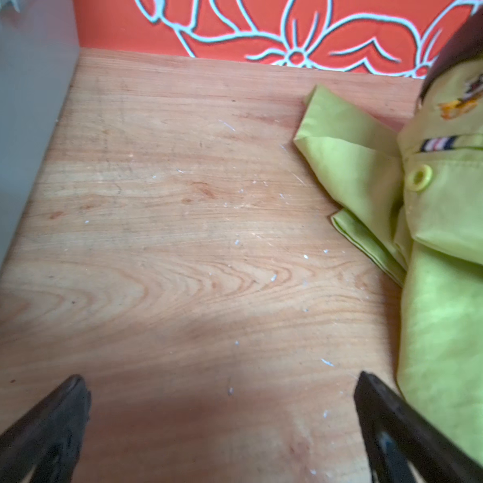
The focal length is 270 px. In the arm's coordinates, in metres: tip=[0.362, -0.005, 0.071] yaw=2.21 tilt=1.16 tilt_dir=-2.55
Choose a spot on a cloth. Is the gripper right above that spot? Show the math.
Cloth: pixel (468, 197)
Going straight down, the gripper lands at: (205, 413)
Error right in the image ≈ 0.129 m
Error up in the image ≈ 0.083 m
Image right, in the arm's axes = (cos(yaw), sin(yaw)) = (cos(2.21), sin(2.21)) = (-0.597, 0.803)
Image up, in the arm's axes = (-sin(yaw), cos(yaw)) = (-0.803, -0.597)
Move = error right · image right + error up · image up = 0.129 · (-0.597, 0.803) + 0.083 · (-0.803, -0.597) = (-0.144, 0.054) m
Goal = tip + move = (0.362, -0.005) + (-0.144, 0.054) = (0.218, 0.049) m
Length of the move = √((-0.144)² + 0.054²) = 0.154 m
Lined up (within 0.02 m)? 0.154 ≥ 0.02, so no
